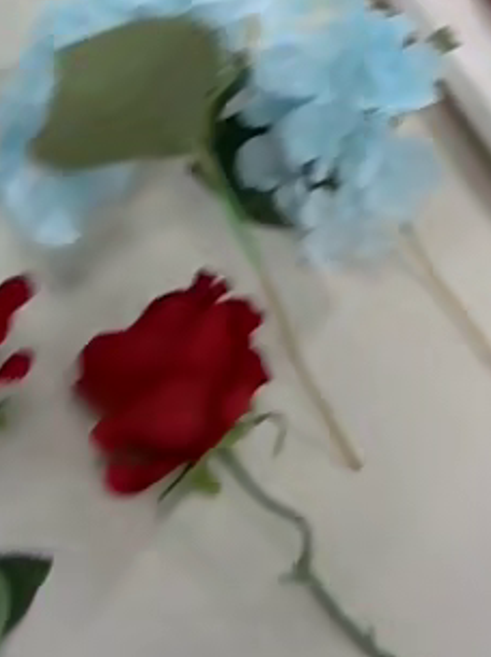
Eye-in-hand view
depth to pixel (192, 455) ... 35 cm
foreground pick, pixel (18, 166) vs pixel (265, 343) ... pixel (18, 166)
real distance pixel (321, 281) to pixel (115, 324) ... 14 cm
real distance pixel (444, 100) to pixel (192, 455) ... 42 cm
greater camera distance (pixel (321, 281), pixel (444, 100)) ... pixel (444, 100)
